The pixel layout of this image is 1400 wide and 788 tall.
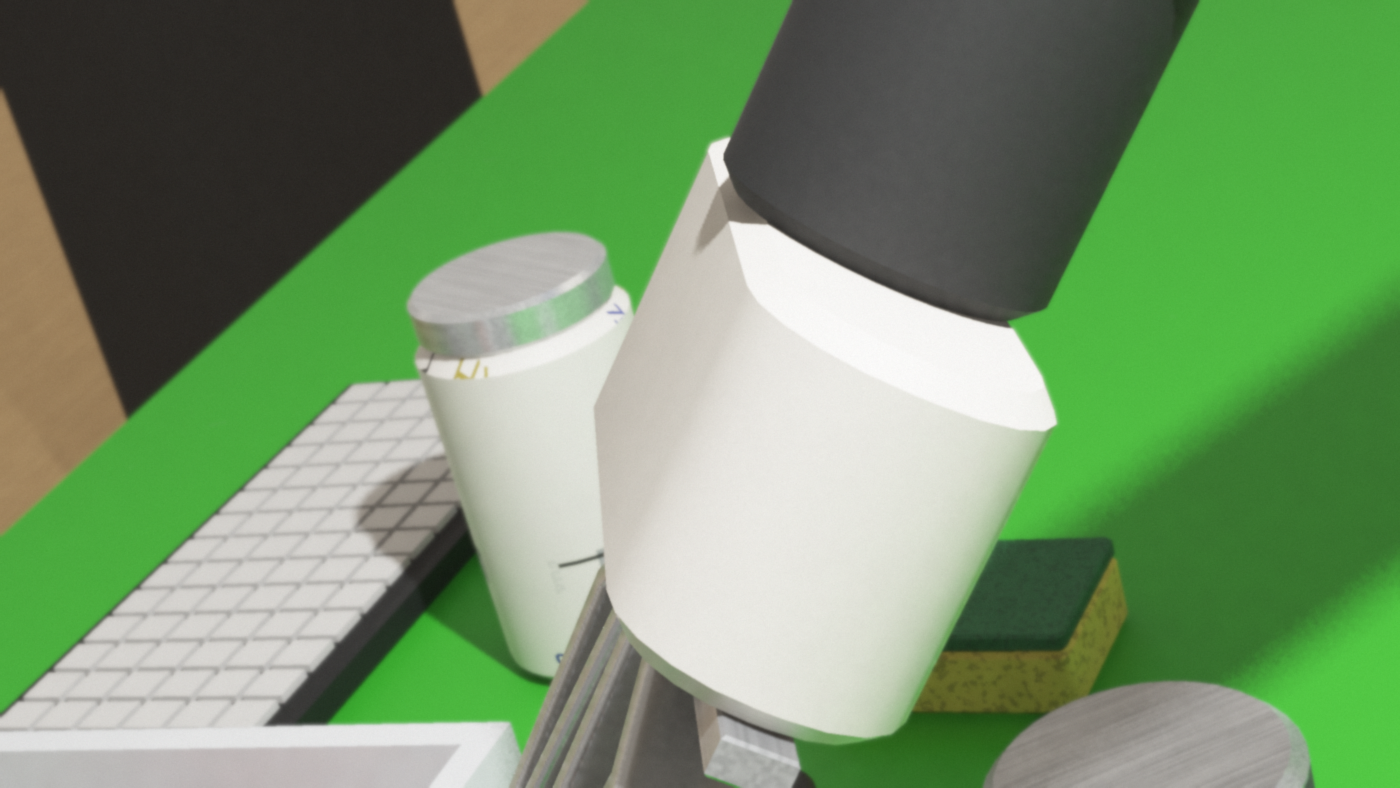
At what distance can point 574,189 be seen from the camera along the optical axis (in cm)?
132.9

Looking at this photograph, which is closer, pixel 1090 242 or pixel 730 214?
pixel 730 214

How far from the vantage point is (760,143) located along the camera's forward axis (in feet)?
1.11

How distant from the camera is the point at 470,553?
95.3 centimetres

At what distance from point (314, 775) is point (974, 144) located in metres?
0.42

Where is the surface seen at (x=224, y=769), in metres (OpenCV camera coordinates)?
(-0.132, 0.104, 0.713)

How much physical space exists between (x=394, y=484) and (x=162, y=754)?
0.950ft

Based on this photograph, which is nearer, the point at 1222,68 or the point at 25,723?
the point at 25,723

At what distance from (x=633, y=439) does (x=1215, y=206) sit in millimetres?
772

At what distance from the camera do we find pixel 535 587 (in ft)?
2.72

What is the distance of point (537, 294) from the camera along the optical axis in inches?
31.26

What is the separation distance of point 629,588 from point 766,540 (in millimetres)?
22

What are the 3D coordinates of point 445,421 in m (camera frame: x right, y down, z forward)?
(-0.081, 0.009, 0.818)

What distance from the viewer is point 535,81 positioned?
5.046ft

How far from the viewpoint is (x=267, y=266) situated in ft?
8.06

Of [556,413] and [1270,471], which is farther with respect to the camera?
[1270,471]

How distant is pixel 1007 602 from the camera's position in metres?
0.77
